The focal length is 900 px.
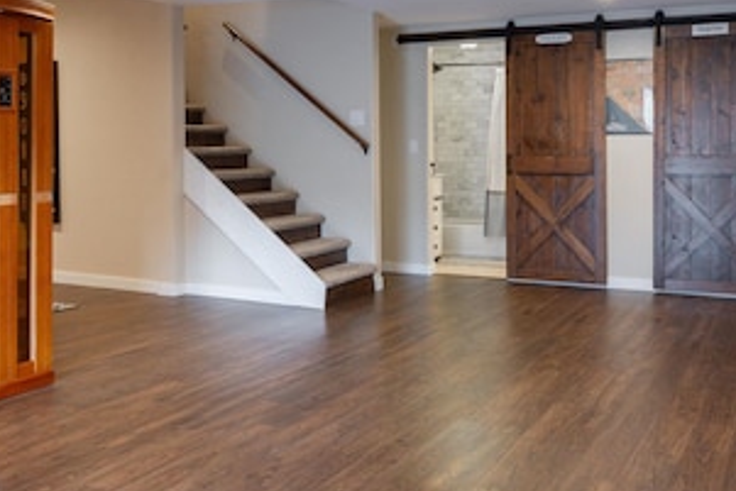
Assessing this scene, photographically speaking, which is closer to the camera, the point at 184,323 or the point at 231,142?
the point at 184,323

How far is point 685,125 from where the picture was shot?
24.3 ft

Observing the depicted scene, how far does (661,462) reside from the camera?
3638 millimetres

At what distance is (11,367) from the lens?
428 centimetres

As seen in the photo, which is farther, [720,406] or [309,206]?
[309,206]

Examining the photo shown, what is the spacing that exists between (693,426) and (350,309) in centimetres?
306

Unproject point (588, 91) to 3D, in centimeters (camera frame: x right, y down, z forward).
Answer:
(181, -130, 763)

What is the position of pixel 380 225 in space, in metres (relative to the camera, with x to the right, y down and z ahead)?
(0.09, -0.18, 8.01)

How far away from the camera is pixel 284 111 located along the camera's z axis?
7.77 m

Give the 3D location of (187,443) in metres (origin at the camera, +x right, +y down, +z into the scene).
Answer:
(-0.75, 0.80, 3.73)

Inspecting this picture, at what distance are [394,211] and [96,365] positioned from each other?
13.0 feet

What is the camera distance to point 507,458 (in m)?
3.65

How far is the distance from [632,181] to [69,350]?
4.71 meters

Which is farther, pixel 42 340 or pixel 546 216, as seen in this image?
pixel 546 216

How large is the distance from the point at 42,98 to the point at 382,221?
4550 mm

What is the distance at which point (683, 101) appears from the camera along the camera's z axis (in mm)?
7383

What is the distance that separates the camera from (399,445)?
3760 millimetres

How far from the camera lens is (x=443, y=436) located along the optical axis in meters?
3.89

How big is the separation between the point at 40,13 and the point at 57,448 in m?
2.03

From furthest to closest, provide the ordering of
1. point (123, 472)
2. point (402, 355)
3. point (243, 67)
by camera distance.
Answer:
point (243, 67) → point (402, 355) → point (123, 472)

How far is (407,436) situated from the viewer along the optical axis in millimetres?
3885

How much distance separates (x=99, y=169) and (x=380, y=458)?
452 cm

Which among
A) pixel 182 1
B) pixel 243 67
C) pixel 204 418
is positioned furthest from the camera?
pixel 243 67
